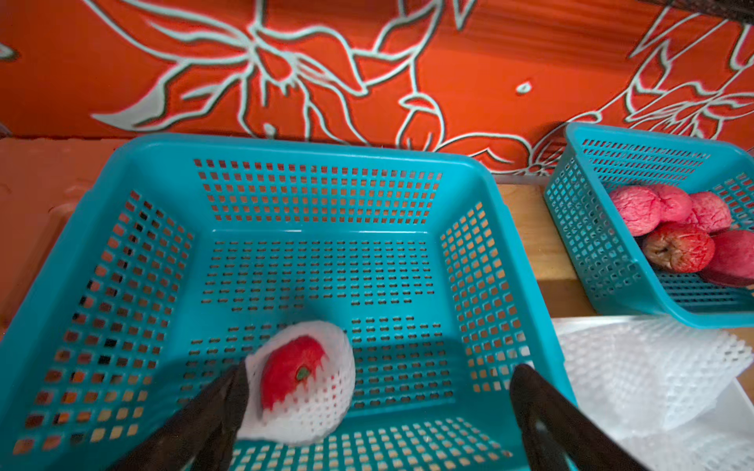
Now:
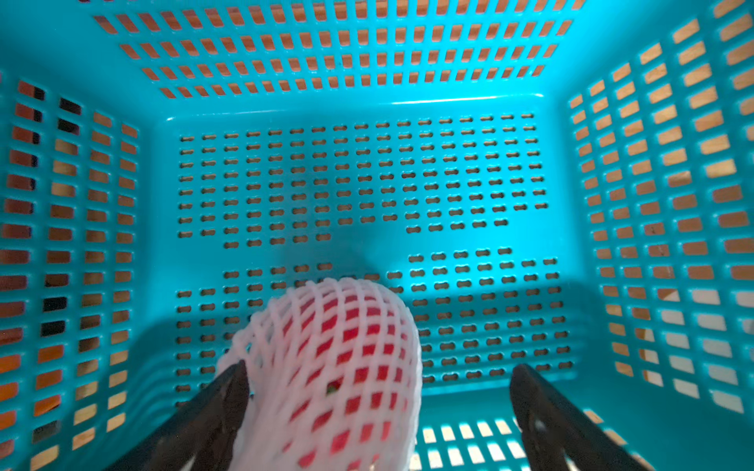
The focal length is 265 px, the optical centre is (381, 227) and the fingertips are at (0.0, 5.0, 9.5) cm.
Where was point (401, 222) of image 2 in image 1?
[348, 298]
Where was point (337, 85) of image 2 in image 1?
[317, 220]
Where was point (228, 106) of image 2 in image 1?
[251, 226]
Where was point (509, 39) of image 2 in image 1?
[407, 200]
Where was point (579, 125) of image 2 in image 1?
[445, 249]
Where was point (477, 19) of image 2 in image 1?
[390, 189]
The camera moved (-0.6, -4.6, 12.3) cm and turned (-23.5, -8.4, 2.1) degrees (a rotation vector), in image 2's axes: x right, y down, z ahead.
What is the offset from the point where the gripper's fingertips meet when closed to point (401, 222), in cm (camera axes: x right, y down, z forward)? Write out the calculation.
In image 1: (348, 298)
Lens distortion: small, but non-square pixels can throw off triangulation
Estimated depth ≈ 17.9 cm
Right of the camera = (x - centre x) * depth / focal length = (401 - 381) * 17.9 / 265 = 1.4 cm
Down from the camera = (y - centre y) * depth / focal length = (222 - 227) * 17.9 / 265 = -0.3 cm
From the fingertips = (right, down, depth) - fingertips = (1.4, -0.3, 17.9) - (0.0, 5.0, 9.5) = (1.4, -5.3, 8.4) cm
Between the fingers? no
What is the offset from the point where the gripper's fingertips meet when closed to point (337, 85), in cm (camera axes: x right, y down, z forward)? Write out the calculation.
In image 1: (317, 220)
Lens distortion: small, but non-square pixels can throw off triangulation
Estimated depth ≈ 17.6 cm
Right of the camera ≈ -3.0 cm
Down from the camera ≈ -8.9 cm
From the fingertips = (right, down, depth) - fingertips = (-3.0, -8.9, 17.6) - (0.0, 5.0, 9.5) = (-3.0, -13.9, 8.1) cm
Between the fingers? no
